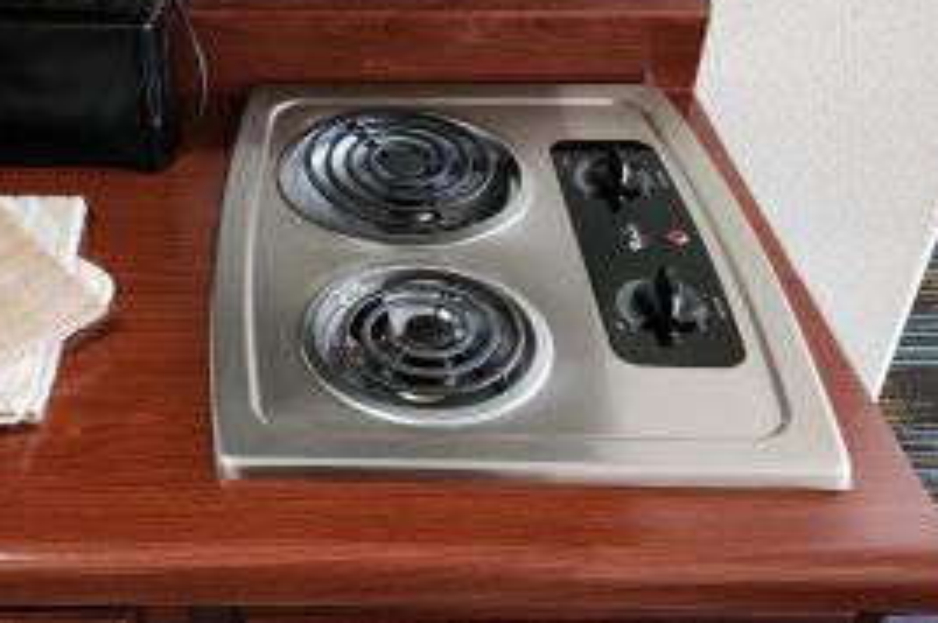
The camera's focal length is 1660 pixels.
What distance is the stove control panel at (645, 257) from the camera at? ~1.43 metres.
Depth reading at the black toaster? ~1.52 metres.
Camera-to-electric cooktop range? ~1.38 metres.
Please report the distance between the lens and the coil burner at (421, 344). ~1.31 metres.
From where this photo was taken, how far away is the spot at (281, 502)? ~1.21 metres.
